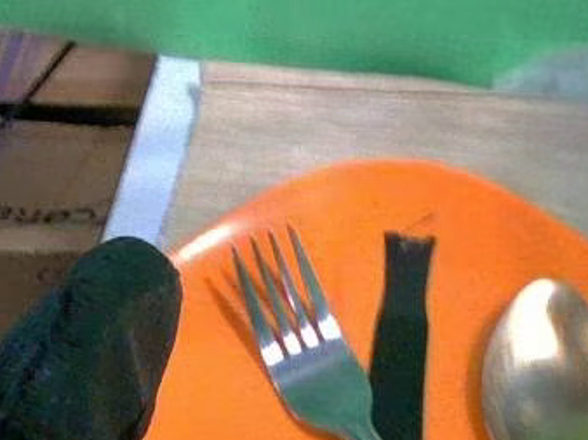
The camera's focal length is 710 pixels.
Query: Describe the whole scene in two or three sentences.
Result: An orange plate sits on a wooden-looking surface and holds a metal fork, a flat dark strip and the rounded end of a shiny metal utensil. A dark, rounded gripper finger reaches in from the lower left. A green surface runs along the top, and brown cardboard-like material shows at the left.
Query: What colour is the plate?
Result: The plate is orange.
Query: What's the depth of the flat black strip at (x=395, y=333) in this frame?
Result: Looks like 8.6 inches.
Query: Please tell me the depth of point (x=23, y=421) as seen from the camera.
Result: Point (x=23, y=421) sits about 2.5 inches away.
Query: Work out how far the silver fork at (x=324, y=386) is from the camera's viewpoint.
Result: It's 8.0 inches away.
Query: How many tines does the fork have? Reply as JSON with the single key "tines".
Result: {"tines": 4}
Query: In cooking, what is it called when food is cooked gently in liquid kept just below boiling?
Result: Simmering
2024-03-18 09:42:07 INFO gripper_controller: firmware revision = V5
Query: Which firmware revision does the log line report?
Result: Revision V5
